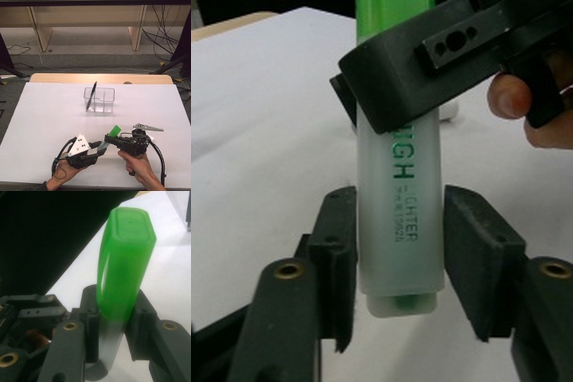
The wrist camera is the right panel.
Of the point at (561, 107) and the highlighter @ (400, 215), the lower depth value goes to the highlighter @ (400, 215).
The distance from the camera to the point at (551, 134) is 0.143 m.
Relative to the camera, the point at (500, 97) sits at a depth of 0.131 m.
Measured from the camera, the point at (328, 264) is 0.070 m away.
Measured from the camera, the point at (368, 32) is 0.100 m away.
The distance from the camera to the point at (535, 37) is 0.100 m.
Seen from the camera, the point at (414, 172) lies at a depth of 0.088 m.
